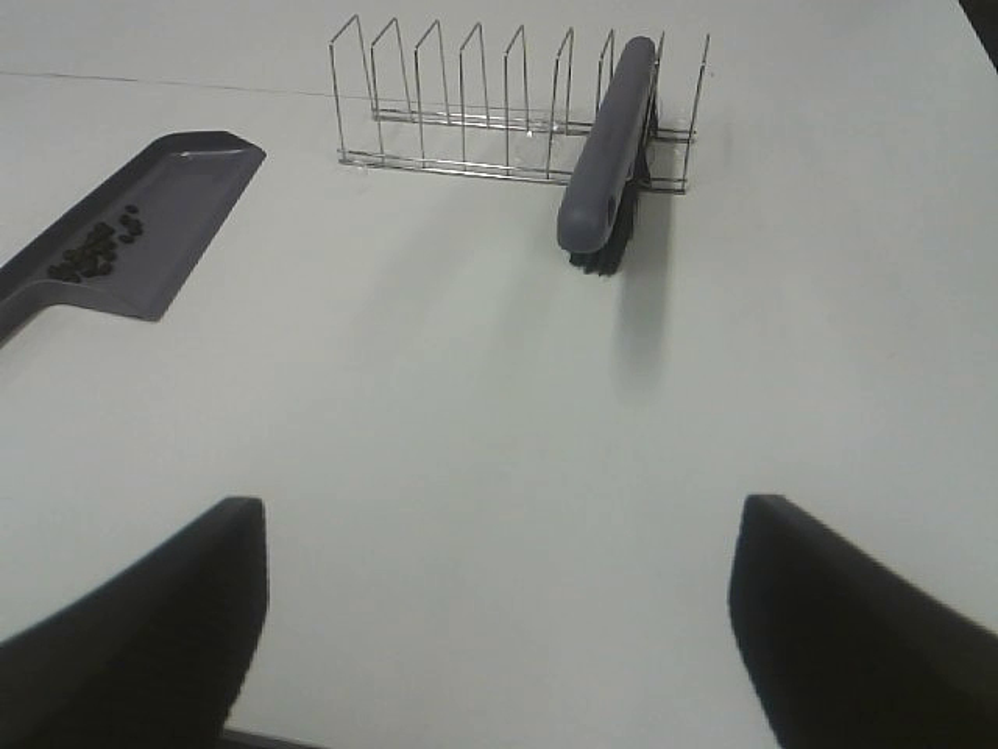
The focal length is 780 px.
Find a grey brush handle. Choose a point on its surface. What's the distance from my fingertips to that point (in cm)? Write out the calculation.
Where the fingertips would meet: at (500, 550), depth ≈ 12.0 cm
Grey brush handle: at (587, 214), depth ≈ 39.7 cm
Forward = object depth - fingertip depth = 39.7 - 12.0 = 27.7 cm
Right of the fingertips ≈ 4.4 cm
Down from the fingertips ≈ -9.9 cm
Total distance = √(forward² + right² + down²) = √(27.7² + 4.4² + (-9.9)²) = 29.7 cm
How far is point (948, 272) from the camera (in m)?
0.547
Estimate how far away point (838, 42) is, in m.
0.810
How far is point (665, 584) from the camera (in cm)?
38.7
